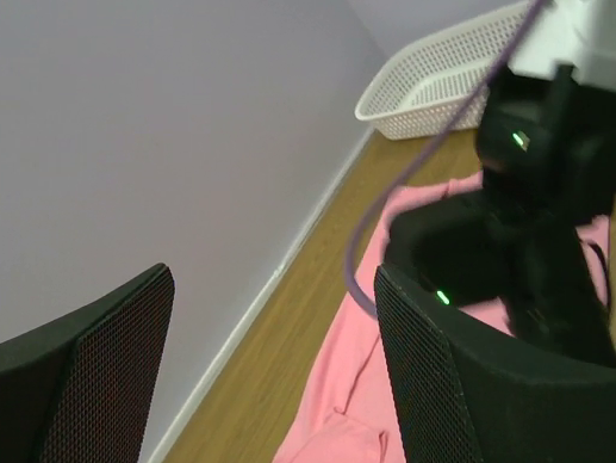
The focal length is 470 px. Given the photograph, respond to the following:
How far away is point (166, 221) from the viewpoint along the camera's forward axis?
785 millimetres

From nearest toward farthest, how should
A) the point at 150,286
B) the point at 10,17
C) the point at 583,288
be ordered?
the point at 150,286 < the point at 583,288 < the point at 10,17

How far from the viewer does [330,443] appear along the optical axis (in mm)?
566

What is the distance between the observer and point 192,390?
0.824 m

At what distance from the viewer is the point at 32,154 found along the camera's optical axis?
2.151ft

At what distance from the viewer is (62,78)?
0.675m

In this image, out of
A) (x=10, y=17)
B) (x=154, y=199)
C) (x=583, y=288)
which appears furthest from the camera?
(x=154, y=199)

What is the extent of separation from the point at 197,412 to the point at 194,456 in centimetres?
7.9

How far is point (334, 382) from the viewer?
0.626 m

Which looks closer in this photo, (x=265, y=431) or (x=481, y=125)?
(x=481, y=125)

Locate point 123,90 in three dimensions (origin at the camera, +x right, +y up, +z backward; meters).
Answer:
(-0.297, 0.227, -0.730)

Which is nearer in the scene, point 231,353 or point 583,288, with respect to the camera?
point 583,288

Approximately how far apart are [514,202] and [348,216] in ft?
1.889

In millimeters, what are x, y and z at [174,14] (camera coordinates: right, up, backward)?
(-229, 371, -776)

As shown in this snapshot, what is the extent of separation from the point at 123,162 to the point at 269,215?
294 mm

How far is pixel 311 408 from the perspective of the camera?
62.1cm

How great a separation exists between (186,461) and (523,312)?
600 millimetres

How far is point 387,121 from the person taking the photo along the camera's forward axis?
34.41 inches

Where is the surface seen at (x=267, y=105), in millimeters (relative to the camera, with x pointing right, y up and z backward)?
(-79, 245, -899)

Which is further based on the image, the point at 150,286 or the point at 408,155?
the point at 408,155

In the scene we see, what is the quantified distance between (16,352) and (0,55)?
715 millimetres

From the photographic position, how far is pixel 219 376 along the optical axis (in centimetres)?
79.9

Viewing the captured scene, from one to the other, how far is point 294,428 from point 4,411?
600 mm
